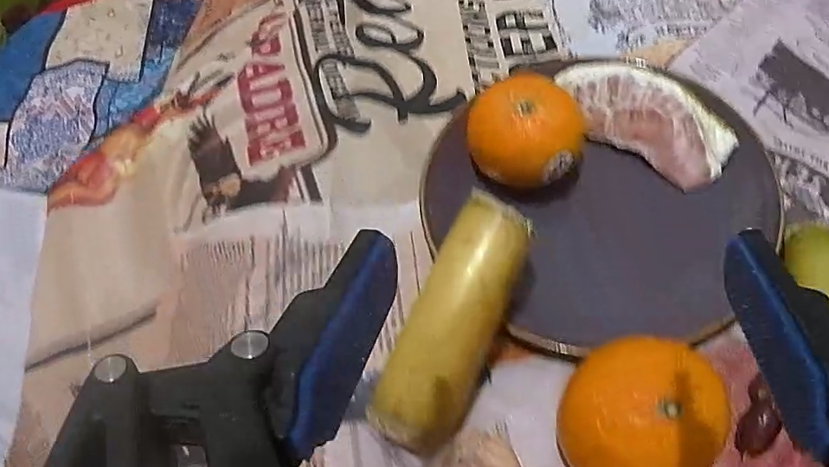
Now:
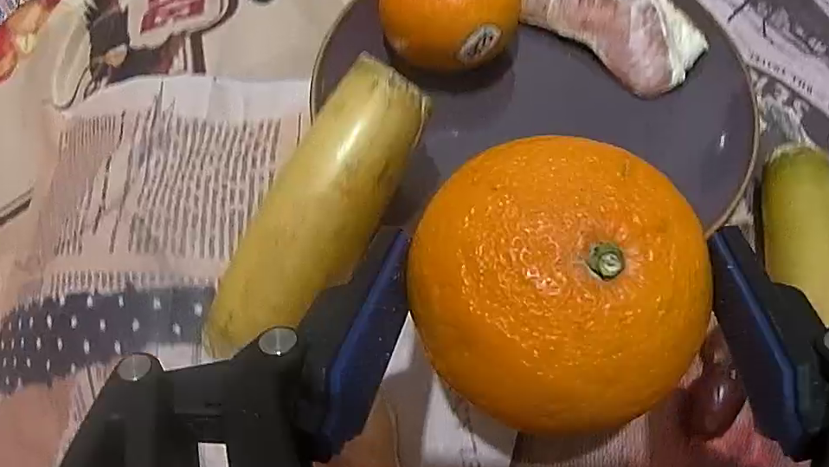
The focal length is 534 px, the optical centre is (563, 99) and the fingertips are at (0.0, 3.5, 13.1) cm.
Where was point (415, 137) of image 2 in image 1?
[525, 252]
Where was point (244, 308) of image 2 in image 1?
[410, 394]
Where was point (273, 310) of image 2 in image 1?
[434, 394]
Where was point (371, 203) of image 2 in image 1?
[499, 306]
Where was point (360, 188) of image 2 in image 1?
[491, 298]
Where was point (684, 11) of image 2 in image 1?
[716, 115]
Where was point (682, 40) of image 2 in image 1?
[716, 142]
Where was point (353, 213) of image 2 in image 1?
[488, 318]
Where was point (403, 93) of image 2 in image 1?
[514, 221]
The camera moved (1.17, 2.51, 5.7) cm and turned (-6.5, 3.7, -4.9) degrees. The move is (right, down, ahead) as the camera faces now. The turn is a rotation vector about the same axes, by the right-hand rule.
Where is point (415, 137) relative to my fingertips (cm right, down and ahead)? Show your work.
In image 1: (525, 252)
Lens distortion: small
Without the rotation = (525, 252) rotated by (6.5, -3.7, 4.9) degrees = (481, 184)
Shift in x = 481 − 415 = 66 px
Pixels from centre = 481 − 563 = -82 px
Depth = (focal length × move right − pixels from centre × move ahead) / shift = (534 × 1.17 − (-82) × 5.7) / 66 = (624.78 − (-467.4)) / 66 = 1092.18 / 66 = 16.5 cm
Right of the camera = (x − centre x) × depth / focal length = (415 − 563) × 16.5 / 534 = -4.6 cm
Down from the camera = (y − centre y) × depth / focal length = (137 − 99) × 16.5 / 534 = 1.2 cm
From the fingertips = (right, down, depth) − fingertips = (-4.6, 1.2, 16.5) − (0.0, 3.5, 13.1) = (-4.6, -2.3, 3.4) cm
Would closing now pinch that exact spot? no
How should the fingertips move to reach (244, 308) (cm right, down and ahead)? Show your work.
In image 1: (410, 394)
Lens distortion: too large to triangulate
Estimated depth ≈ 12.2 cm
Right of the camera ≈ -9.0 cm
Down from the camera ≈ 5.9 cm
From the fingertips = (right, down, depth) − fingertips = (-9.0, 5.9, 12.2) − (0.0, 3.5, 13.1) = (-9.0, 2.4, -0.9) cm
Would closing now pinch that exact spot? no
